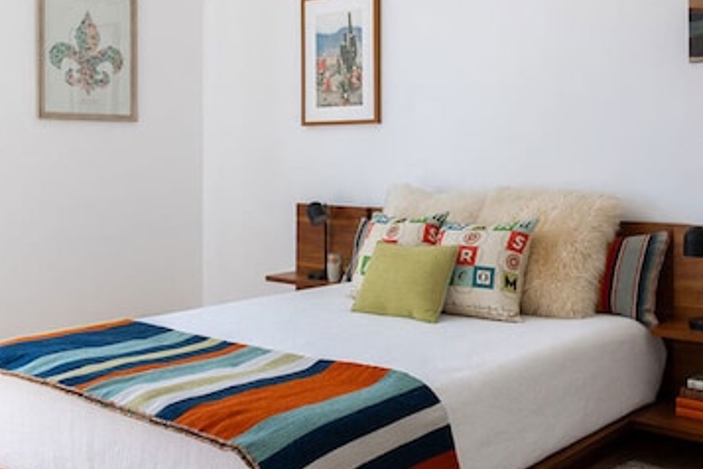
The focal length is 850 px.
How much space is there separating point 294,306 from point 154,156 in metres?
1.95

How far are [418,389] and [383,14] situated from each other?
2.60 metres

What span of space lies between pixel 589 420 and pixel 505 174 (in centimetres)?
136

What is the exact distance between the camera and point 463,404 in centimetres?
227

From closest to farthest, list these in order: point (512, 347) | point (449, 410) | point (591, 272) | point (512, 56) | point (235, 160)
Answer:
point (449, 410), point (512, 347), point (591, 272), point (512, 56), point (235, 160)

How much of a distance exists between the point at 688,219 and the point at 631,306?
1.42ft

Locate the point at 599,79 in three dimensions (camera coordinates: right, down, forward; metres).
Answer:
(1.04, -0.65, 3.54)

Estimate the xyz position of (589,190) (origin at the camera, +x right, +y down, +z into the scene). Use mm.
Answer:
(1015, -188, 3579)

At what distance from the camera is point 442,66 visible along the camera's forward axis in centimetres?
409

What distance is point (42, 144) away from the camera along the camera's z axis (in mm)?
4475

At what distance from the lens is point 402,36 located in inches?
167

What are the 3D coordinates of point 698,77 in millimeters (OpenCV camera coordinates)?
(1352, -610, 3274)

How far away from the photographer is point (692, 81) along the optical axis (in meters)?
3.29

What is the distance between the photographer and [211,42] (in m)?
5.17

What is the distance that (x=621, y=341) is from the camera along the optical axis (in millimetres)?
3023

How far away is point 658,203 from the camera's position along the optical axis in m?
3.39

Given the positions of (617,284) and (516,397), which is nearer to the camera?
(516,397)

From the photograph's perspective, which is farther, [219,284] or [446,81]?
[219,284]

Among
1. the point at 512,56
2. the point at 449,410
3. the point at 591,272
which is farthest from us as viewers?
the point at 512,56

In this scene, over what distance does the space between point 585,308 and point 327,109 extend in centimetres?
195

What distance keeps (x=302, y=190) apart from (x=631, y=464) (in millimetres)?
2388

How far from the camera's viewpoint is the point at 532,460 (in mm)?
2561

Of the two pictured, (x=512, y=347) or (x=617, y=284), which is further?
(x=617, y=284)
